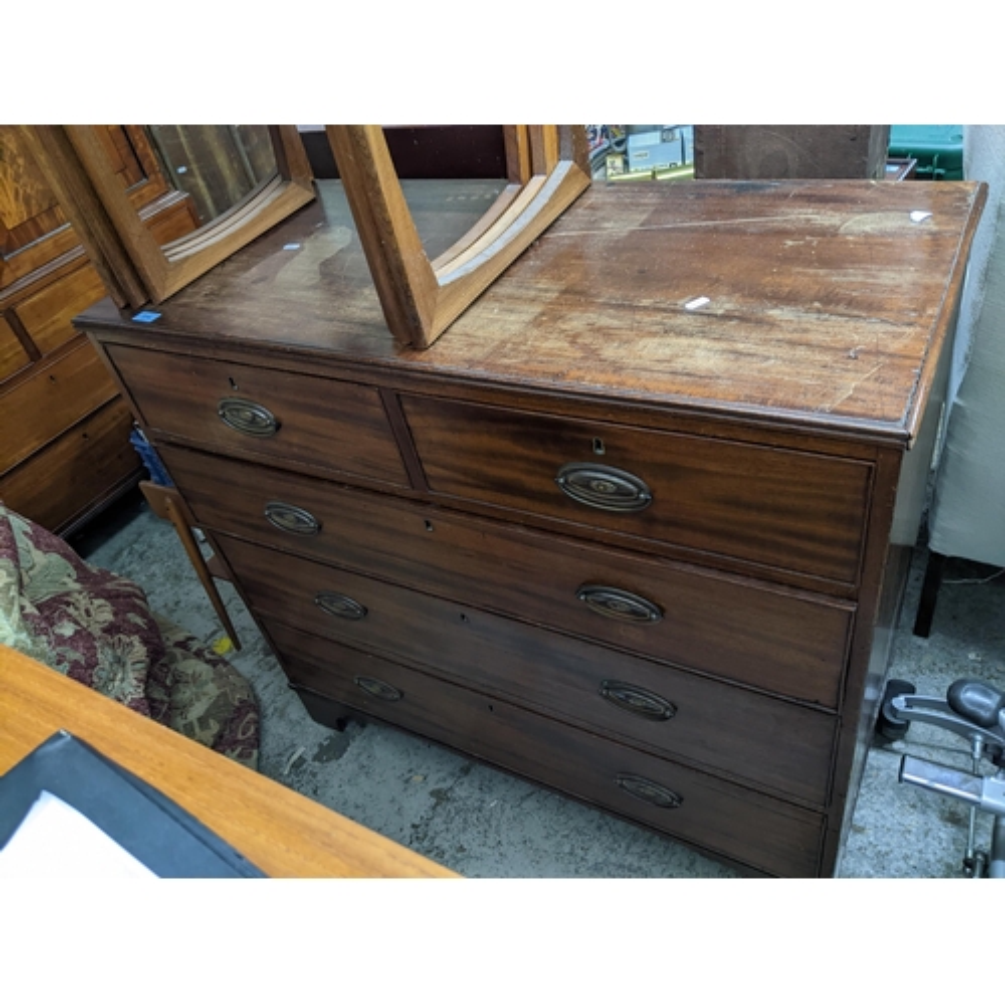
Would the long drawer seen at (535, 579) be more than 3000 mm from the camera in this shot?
no
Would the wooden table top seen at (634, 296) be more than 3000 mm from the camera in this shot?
no
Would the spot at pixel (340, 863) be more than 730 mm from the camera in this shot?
yes
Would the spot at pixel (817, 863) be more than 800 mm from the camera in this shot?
yes
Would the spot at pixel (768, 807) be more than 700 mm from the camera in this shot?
yes
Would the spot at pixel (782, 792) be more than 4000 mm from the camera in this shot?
no
